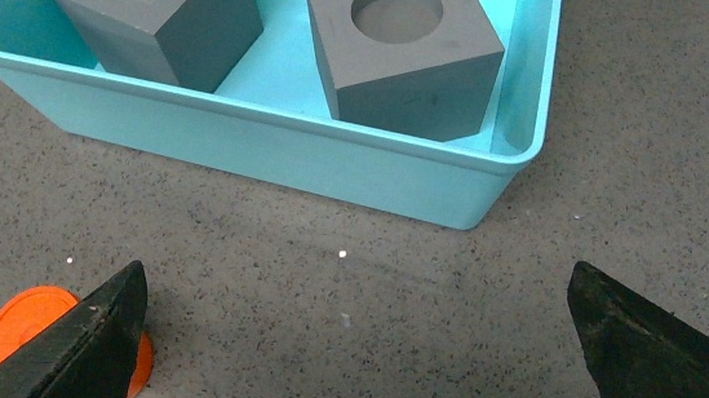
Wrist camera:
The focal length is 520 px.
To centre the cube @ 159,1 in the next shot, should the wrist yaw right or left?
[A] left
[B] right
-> A
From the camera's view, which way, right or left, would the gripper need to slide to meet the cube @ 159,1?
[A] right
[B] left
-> B
